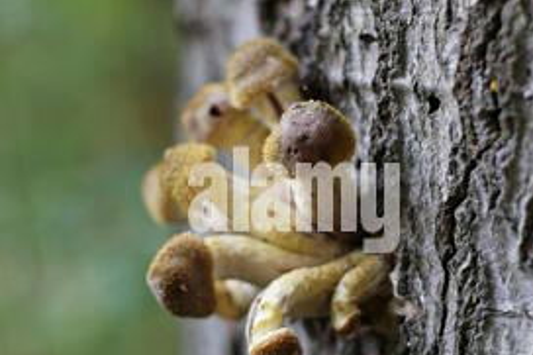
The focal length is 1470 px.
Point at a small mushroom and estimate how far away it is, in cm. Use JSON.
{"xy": [210, 267], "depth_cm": 34.2}
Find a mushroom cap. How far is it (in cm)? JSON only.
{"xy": [310, 136], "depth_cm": 31.7}
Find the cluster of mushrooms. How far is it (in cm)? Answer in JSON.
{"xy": [261, 248], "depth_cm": 35.0}
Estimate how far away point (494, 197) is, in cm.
32.2
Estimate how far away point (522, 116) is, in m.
0.31
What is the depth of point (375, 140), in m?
0.35
